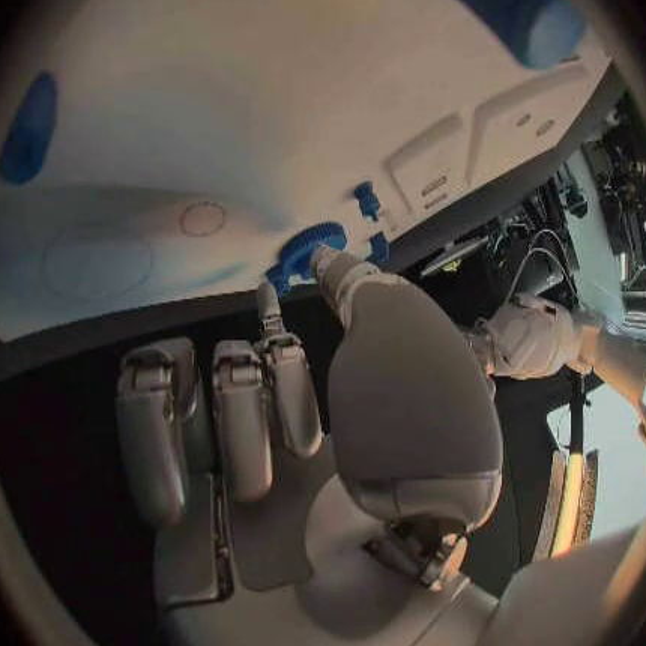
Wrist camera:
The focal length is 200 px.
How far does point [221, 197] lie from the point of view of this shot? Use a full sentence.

From the look of it, point [221, 197] is 83 millimetres from the camera.

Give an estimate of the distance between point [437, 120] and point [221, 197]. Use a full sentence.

The segment joining point [437, 120] and point [221, 197] has a length of 122 millimetres.

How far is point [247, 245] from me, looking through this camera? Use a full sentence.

The range from the camera to point [247, 245] is 134 millimetres.

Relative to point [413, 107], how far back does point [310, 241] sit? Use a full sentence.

Subtracting the depth of point [413, 107] from that of point [310, 241] gives 79 millimetres.

